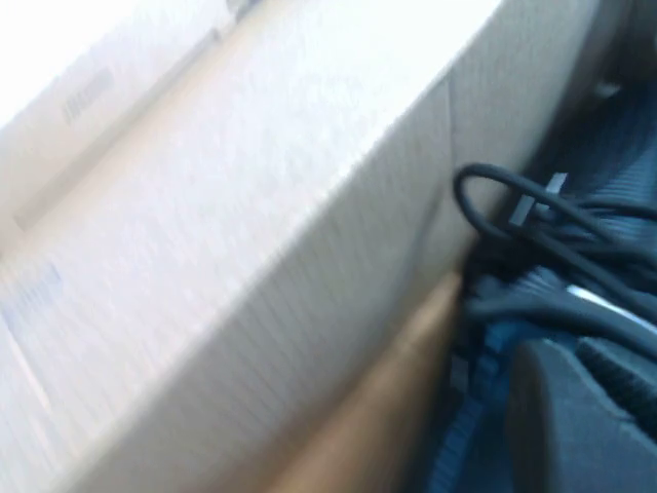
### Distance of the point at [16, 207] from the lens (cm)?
It's about 29.6 cm away.

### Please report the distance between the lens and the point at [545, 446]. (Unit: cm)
It's 7.3 cm away.

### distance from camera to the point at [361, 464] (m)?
It's roughly 0.237 m from the lens.

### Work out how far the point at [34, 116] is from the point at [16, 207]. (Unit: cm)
It comes to 4.4 cm.

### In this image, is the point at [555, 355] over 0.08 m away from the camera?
yes

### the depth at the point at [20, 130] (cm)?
Roughly 29.3 cm.

